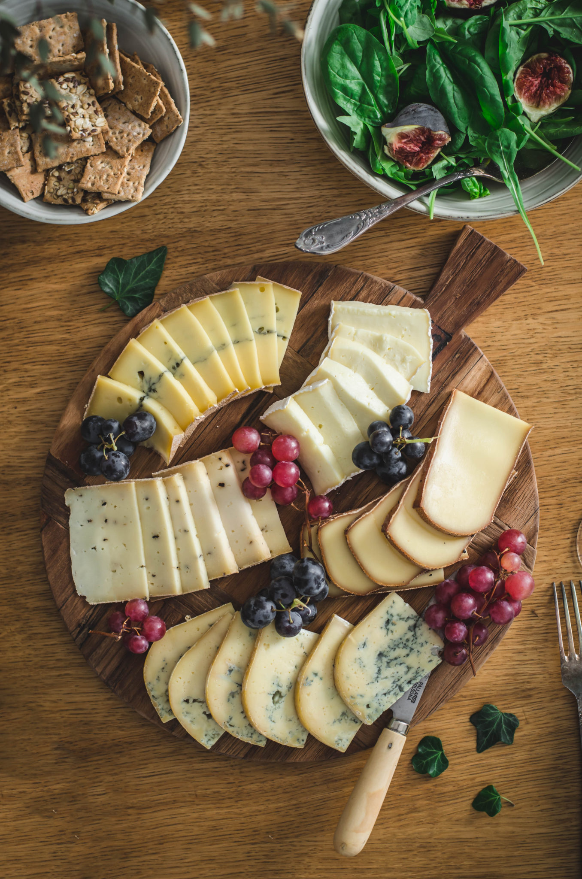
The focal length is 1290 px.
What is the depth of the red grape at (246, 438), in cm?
99.9
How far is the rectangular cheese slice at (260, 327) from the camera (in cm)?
101.3
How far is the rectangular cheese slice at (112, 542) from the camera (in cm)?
100.4
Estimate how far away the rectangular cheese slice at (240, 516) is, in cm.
100.9
